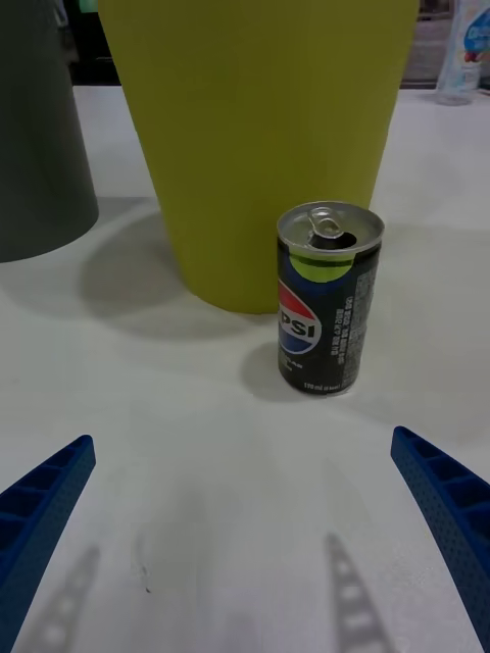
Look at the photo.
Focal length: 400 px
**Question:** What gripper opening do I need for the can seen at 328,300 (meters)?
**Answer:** About 0.048 meters.

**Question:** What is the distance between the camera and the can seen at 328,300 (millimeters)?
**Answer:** Roughly 195 millimeters.

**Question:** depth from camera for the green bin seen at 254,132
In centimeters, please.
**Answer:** The green bin seen at 254,132 sits about 21.1 centimeters away.

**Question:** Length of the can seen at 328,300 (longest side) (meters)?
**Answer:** About 0.111 meters.

